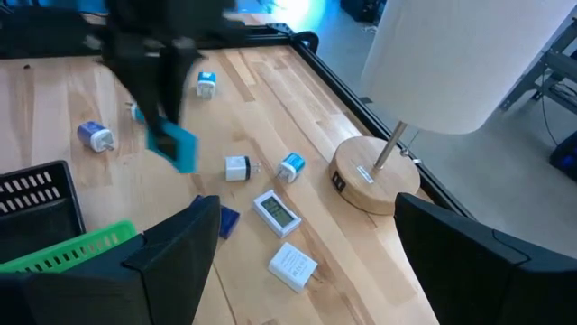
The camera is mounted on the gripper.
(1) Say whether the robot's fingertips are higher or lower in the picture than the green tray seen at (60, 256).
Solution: higher
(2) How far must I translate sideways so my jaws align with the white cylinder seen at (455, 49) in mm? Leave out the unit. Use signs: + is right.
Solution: 138
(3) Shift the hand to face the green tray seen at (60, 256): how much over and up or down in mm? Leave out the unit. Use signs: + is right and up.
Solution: (-224, -125)
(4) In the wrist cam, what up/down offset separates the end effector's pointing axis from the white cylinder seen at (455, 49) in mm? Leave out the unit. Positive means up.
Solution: 57
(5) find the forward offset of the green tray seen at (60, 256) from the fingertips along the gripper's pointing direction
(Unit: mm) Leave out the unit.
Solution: 129
